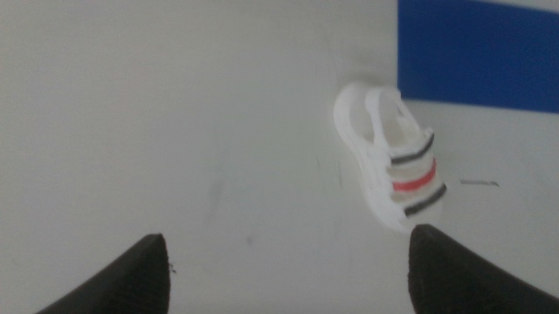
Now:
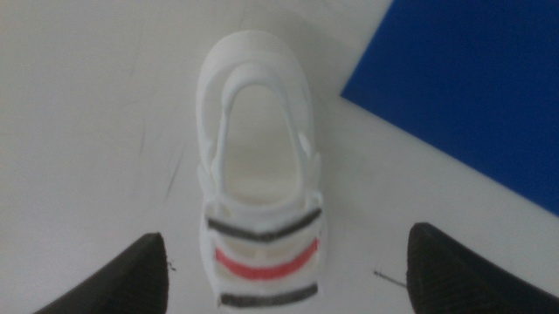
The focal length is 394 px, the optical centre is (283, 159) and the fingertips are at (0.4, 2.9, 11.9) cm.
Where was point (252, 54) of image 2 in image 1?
[366, 88]
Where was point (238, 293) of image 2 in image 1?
[412, 204]
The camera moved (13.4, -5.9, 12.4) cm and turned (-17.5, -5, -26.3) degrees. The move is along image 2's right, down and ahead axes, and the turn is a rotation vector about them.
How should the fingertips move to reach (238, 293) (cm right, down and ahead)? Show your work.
In image 1: (412, 204)
Lens distortion: small
Corrected for the turn = (412, 204) rotated by (17.5, 5, 26.3) degrees = (442, 149)
Parallax in x = 442 - 238 = 204 px
Pixels from centre = 442 - 283 = 159 px
Depth = (focal length * move right - pixels from centre * move ahead) / parallax = (394 * 13.4 - 159 * 12.4) / 204 = (5279.6 - 1971.6) / 204 = 3308 / 204 = 16.2 cm
Right of the camera = (x - centre x) * depth / focal length = (238 - 283) * 16.2 / 394 = -1.9 cm
Down from the camera = (y - centre y) * depth / focal length = (293 - 159) * 16.2 / 394 = 5.5 cm
From the fingertips = (right, down, depth) - fingertips = (-1.9, 5.5, 16.2) - (0.4, 2.9, 11.9) = (-2.3, 2.6, 4.3) cm
Between the fingers? no
